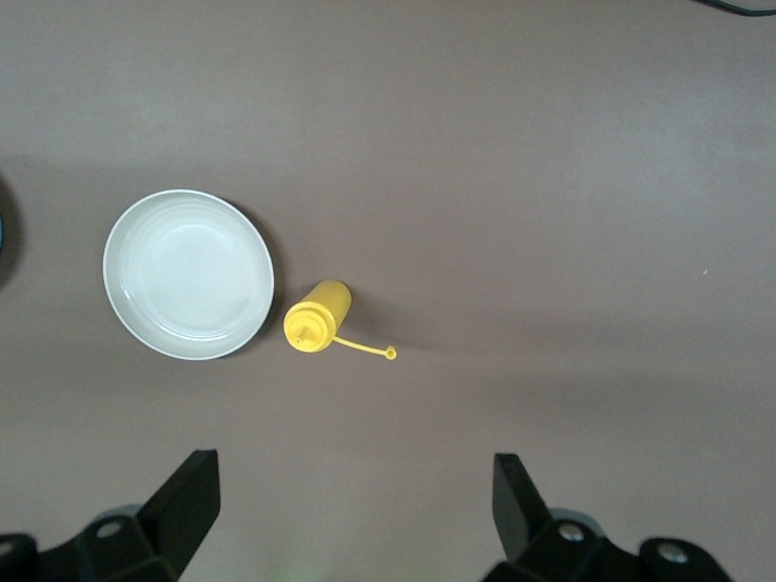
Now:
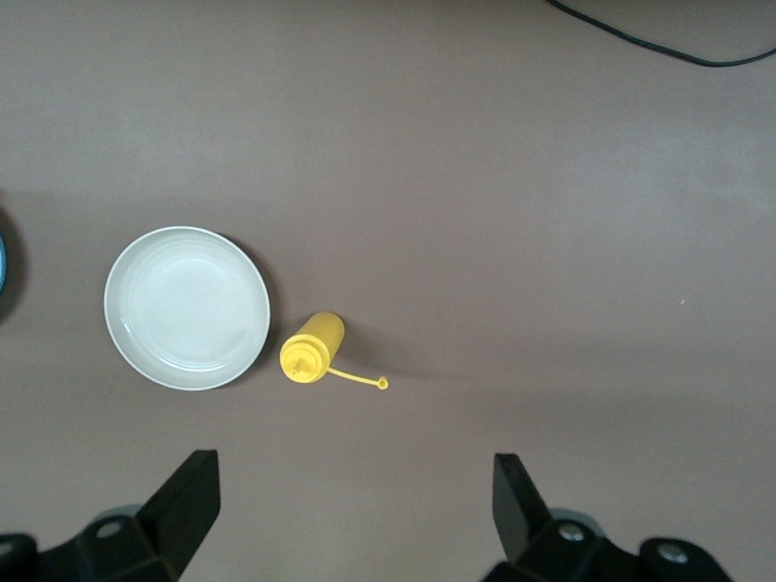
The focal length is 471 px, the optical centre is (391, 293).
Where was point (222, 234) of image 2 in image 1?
[224, 198]
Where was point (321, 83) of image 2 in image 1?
[327, 35]
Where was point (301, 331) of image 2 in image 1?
[306, 299]
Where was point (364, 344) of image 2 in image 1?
[371, 314]
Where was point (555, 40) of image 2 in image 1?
out of view
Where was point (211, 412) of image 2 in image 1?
[215, 382]
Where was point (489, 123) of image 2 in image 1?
[505, 79]
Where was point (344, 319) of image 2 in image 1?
[351, 287]
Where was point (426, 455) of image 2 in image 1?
[434, 427]
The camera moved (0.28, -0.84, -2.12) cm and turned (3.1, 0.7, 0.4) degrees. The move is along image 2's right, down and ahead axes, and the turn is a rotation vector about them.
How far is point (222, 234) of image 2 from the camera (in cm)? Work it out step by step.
Same point in image 1: (224, 198)
Lens distortion: small
Without the rotation = (224, 198) rotated by (-3.1, -0.7, -0.4) degrees = (219, 225)
Disparity in y = 225 - 234 = -9 px, too small to triangulate
Estimated depth ≈ 56.6 cm
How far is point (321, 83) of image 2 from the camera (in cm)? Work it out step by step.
Same point in image 1: (327, 35)
Lens distortion: small
Without the rotation = (327, 35) rotated by (-3.1, -0.7, -0.4) degrees = (321, 67)
Disparity in y = 67 - 83 = -16 px
Pixels from centre = 67 - 293 = -226 px
Depth = (focal length * move down - pixels from centre * move ahead) / disparity = (471 * (-0.84) - (-226) * (-2.12)) / (-16) = (-395.64 - 479.12) / (-16) = -874.76 / (-16) = 54.7 cm
